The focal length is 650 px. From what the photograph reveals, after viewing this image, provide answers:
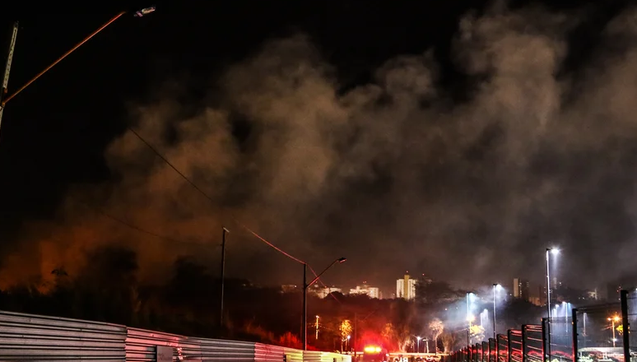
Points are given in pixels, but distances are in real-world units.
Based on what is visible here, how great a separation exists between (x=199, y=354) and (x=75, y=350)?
8.00 meters

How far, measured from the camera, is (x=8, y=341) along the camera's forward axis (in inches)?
468

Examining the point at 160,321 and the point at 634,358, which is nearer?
the point at 634,358

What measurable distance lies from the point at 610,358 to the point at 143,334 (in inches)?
457

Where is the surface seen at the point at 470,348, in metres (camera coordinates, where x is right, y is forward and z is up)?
(8.05, 34.09, -8.87)

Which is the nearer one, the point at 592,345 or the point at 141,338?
the point at 592,345

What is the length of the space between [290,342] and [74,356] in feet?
195

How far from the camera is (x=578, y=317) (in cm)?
1138

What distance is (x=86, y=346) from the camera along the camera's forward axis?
14315 mm

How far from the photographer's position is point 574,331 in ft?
36.2

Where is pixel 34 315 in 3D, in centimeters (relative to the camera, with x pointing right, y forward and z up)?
(-535, 1267, -254)

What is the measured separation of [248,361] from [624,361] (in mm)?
19674

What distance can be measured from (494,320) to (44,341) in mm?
54771

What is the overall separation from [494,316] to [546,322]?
167ft

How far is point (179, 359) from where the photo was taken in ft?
64.4

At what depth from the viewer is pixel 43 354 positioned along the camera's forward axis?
12.8m

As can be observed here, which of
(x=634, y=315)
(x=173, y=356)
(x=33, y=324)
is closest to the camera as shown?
(x=634, y=315)

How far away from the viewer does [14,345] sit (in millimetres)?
12020

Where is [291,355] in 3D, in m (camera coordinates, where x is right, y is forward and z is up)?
(-1.44, 35.77, -9.56)

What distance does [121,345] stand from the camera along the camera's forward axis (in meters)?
15.8

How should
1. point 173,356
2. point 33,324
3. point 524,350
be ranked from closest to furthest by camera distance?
point 33,324 < point 524,350 < point 173,356

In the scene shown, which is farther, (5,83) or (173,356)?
(173,356)

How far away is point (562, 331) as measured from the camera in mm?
13411
